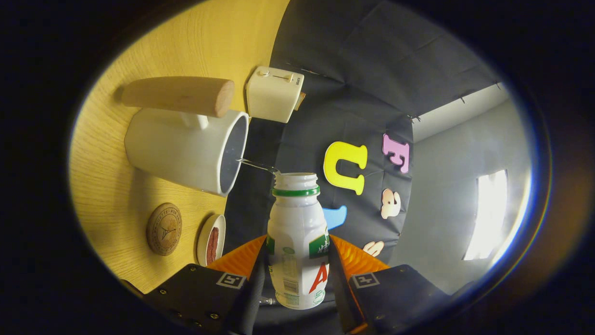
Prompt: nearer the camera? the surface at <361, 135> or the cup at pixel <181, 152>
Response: Comparing the surface at <361, 135> and the cup at pixel <181, 152>, the smaller distance from the camera belongs to the cup at pixel <181, 152>.

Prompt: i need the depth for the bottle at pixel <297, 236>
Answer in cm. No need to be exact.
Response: The bottle at pixel <297, 236> is at a depth of 10 centimeters.

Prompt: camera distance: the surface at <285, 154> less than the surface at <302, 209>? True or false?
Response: false

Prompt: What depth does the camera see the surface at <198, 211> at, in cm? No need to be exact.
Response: From the viewpoint of this photo, the surface at <198, 211> is 24 centimeters away.

